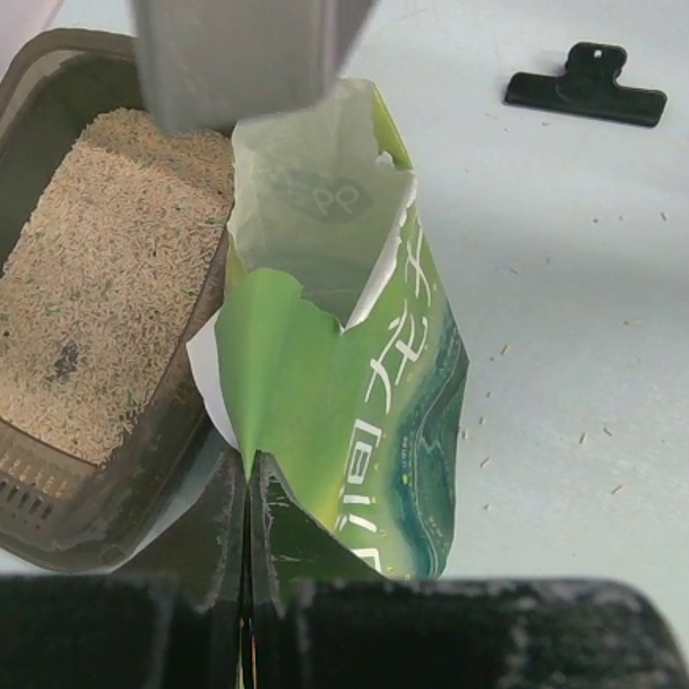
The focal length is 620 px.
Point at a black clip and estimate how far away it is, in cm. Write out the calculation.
Pixel: (587, 90)
Opposite edges: (583, 116), (594, 44)
Apparent size = sqrt((594 - 583)^2 + (116 - 44)^2) = 73 px
Actual size: about 4.8 cm
Distance = focal length * actual size / apparent size = 620 * 4.8 / 73 = 40.8 cm
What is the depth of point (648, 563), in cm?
36.6
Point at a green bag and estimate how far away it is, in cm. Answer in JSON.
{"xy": [328, 361], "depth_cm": 19.6}
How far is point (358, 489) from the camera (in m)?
0.232
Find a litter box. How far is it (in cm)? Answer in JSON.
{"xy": [68, 513], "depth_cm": 38.2}
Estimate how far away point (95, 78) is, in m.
0.470
